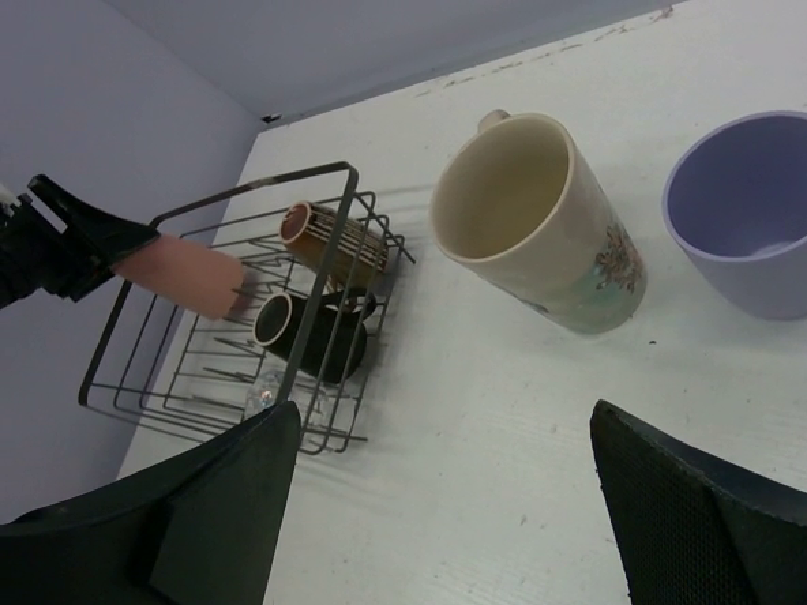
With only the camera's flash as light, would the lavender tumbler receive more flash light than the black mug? Yes.
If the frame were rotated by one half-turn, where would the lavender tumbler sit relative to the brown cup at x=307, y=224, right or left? Left.
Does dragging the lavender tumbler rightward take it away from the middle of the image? Yes.
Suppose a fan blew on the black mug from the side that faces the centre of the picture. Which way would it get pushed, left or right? Left.
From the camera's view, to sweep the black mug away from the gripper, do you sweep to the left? Yes.
